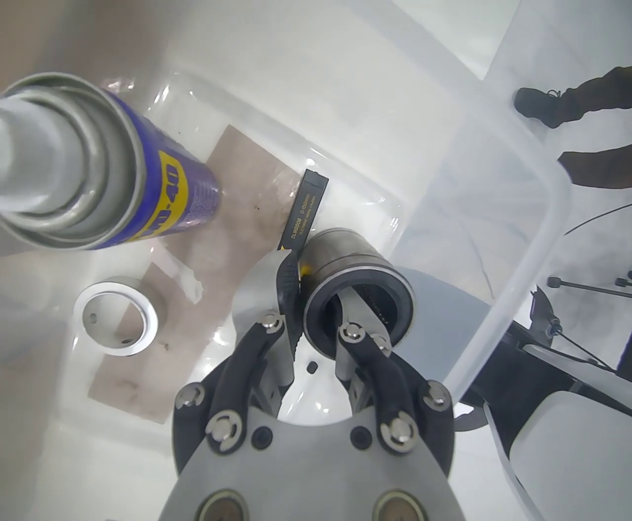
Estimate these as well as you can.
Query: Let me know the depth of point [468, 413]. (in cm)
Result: It's 73.9 cm away.
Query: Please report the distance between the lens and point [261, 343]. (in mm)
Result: It's about 87 mm away.
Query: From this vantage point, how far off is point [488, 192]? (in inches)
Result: About 7.2 in from the camera.
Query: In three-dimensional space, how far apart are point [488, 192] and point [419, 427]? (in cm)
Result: 19.3 cm
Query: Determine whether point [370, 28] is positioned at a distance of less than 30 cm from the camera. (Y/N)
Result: Y
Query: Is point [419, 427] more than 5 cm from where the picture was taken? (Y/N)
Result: Y
